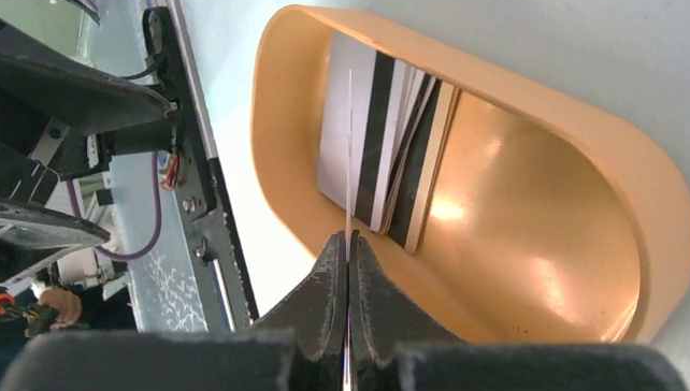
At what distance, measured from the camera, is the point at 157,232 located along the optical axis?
0.497 meters

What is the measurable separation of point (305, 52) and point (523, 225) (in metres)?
0.129

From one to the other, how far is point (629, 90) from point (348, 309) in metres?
0.107

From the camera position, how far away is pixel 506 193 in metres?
0.168

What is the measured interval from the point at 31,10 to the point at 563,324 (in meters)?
0.841

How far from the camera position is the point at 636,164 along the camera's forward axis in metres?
0.109

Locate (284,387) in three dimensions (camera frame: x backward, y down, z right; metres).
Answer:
(-0.032, 0.013, -0.004)

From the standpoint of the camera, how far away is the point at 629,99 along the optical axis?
0.133 meters

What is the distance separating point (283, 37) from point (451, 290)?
13.4 cm

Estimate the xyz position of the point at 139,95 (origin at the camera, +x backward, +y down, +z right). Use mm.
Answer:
(-202, -44, -90)

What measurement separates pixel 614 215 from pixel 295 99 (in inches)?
6.10

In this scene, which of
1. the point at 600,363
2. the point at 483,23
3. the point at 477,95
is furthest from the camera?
the point at 483,23

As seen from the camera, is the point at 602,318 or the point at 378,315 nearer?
the point at 378,315

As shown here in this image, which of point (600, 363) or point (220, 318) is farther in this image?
point (220, 318)

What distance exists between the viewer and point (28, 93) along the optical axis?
22.0 centimetres

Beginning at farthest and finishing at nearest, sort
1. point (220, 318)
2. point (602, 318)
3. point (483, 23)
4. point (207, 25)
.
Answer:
1. point (220, 318)
2. point (207, 25)
3. point (483, 23)
4. point (602, 318)

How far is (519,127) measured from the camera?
15.9 cm

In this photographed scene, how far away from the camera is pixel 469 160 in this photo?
179 millimetres

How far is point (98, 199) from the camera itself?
2.675 ft

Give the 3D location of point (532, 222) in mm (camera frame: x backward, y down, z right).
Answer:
(-161, 10, 66)

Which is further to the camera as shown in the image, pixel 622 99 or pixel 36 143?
pixel 36 143

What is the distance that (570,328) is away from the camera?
0.156 meters

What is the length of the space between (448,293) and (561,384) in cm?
16.5
